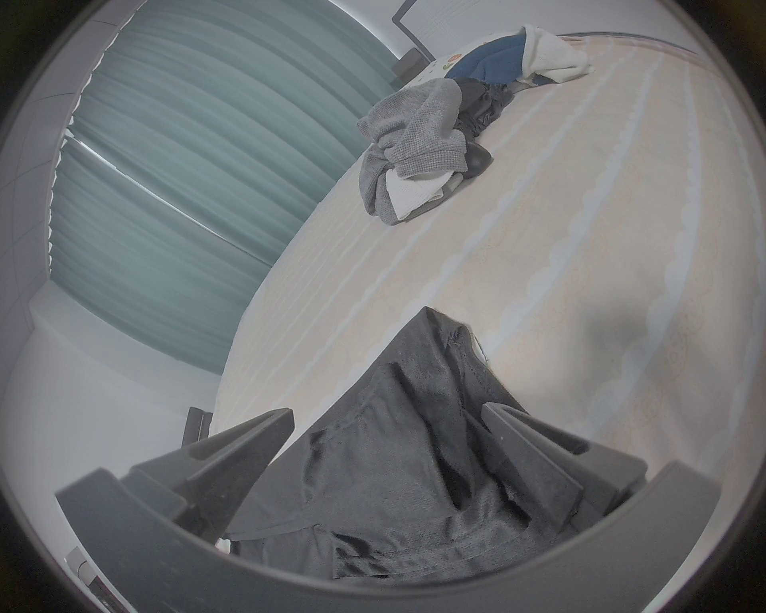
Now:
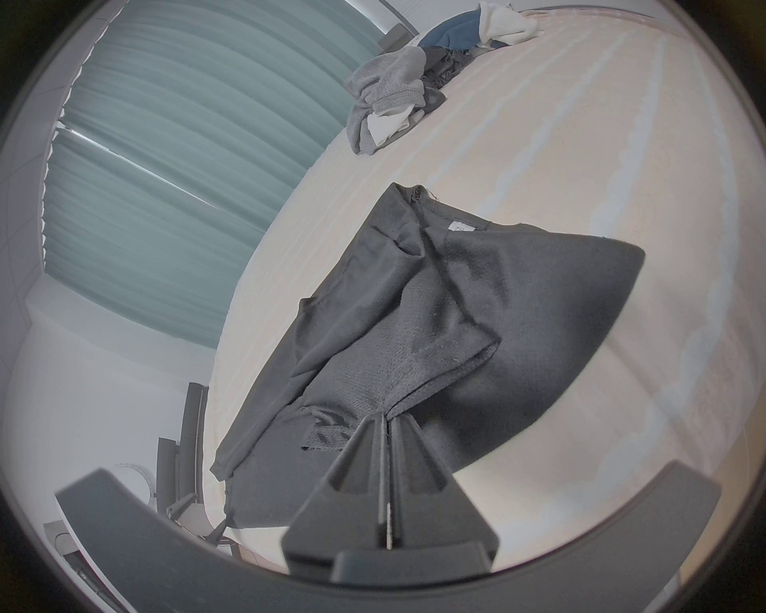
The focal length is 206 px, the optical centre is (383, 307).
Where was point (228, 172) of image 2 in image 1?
[235, 201]
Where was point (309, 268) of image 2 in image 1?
[314, 382]
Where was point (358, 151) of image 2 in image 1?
[373, 212]
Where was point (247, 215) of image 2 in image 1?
[254, 246]
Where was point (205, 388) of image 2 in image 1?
[206, 414]
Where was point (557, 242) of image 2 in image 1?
moved
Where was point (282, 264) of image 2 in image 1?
[283, 337]
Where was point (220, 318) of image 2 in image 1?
[223, 345]
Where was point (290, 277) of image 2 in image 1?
[292, 373]
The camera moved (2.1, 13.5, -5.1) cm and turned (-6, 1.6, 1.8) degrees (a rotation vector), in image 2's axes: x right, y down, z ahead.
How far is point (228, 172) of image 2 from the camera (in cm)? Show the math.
In image 1: (235, 201)
Lens distortion: too large to triangulate
Estimated depth ≈ 103.7 cm
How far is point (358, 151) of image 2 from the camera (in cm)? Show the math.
In image 1: (373, 212)
Lens distortion: too large to triangulate
Estimated depth ≈ 38.3 cm
